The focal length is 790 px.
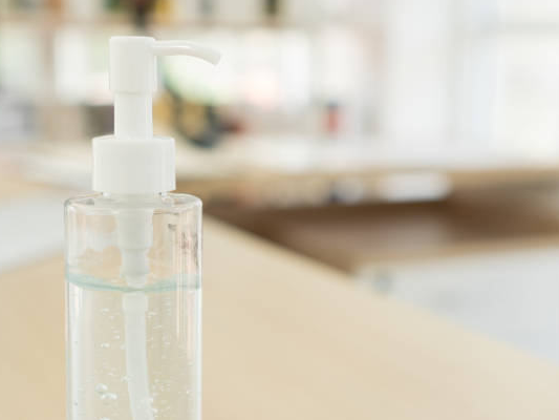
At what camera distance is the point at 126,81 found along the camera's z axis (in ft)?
1.01

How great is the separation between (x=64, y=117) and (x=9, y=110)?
0.19 meters

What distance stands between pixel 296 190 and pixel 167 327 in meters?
2.89

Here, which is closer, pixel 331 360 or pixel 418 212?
pixel 331 360

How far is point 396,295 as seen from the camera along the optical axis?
64.6 inches

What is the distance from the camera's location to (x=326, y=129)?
3140 mm

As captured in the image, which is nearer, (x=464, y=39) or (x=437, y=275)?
(x=437, y=275)

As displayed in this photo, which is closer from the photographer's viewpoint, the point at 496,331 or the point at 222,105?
the point at 496,331

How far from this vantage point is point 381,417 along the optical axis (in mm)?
398

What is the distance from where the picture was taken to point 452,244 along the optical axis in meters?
1.72

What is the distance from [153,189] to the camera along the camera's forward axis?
1.03 ft

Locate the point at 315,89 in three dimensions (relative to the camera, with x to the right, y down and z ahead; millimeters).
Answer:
(147, -495, 3238)

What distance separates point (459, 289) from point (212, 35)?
171cm

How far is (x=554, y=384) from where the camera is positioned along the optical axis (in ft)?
1.44

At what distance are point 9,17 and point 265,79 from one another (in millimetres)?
1018

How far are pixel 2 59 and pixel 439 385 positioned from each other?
2659 mm

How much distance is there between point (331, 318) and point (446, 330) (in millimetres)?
83

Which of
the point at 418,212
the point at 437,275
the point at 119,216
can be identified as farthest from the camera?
the point at 418,212

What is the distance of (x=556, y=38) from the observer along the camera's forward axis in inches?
115

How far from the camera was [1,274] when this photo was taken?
0.70 metres

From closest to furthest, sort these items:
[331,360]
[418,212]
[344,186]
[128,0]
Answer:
[331,360]
[418,212]
[128,0]
[344,186]

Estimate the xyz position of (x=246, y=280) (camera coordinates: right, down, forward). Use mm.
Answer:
(-28, 61, 679)

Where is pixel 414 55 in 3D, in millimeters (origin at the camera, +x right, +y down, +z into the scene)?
(606, -693, 3516)
